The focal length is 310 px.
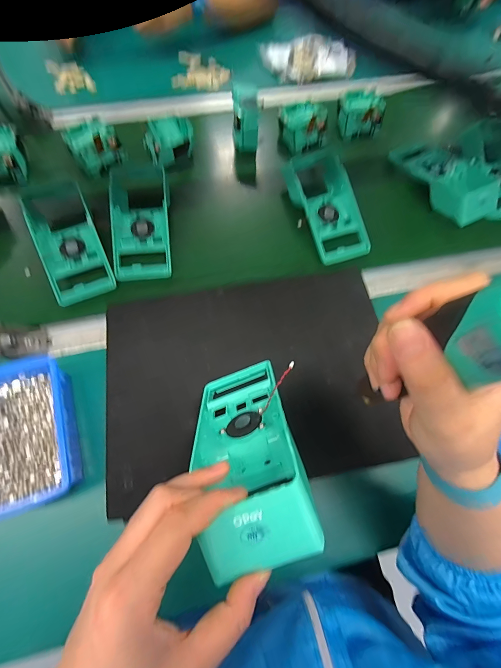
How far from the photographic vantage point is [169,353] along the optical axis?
37.3cm

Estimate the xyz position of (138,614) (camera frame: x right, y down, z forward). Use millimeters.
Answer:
(-55, 137, 152)

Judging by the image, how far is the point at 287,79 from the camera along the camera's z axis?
0.637m

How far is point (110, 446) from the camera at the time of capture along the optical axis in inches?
13.28

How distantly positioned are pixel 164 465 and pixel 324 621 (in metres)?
0.190

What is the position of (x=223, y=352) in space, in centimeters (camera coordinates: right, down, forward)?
(-3.3, 2.3, 38.1)

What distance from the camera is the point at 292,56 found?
24.96 inches

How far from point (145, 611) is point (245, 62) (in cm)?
84.3

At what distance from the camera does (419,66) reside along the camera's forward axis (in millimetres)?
818

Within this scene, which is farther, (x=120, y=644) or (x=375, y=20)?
(x=375, y=20)

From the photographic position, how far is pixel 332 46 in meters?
0.638

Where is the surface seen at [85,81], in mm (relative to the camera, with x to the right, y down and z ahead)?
(-324, -494, 609)

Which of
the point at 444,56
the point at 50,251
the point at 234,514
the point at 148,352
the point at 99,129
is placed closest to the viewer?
the point at 234,514

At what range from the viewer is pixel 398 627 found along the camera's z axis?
1.194 feet

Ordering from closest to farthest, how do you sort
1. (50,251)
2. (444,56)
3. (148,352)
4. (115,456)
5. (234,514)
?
(234,514), (115,456), (148,352), (50,251), (444,56)

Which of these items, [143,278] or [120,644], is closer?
[120,644]

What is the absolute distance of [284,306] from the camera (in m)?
0.404

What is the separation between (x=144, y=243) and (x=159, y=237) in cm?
2.5

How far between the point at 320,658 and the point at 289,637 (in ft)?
0.089

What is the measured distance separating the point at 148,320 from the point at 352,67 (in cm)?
68.3

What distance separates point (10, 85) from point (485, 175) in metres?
0.854

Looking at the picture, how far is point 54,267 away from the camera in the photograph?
1.412ft

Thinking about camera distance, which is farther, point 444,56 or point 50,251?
point 444,56
